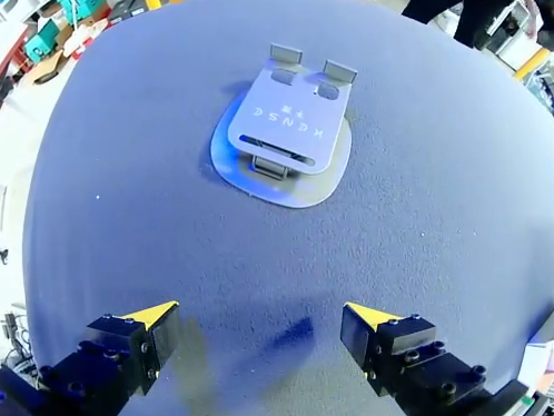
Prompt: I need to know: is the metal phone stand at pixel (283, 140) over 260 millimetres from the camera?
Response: no

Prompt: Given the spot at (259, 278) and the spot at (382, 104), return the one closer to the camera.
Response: the spot at (259, 278)

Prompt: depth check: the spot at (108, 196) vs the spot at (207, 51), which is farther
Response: the spot at (207, 51)

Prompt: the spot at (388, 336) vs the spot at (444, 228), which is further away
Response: the spot at (444, 228)

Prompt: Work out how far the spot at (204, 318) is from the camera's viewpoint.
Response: approximately 114 millimetres

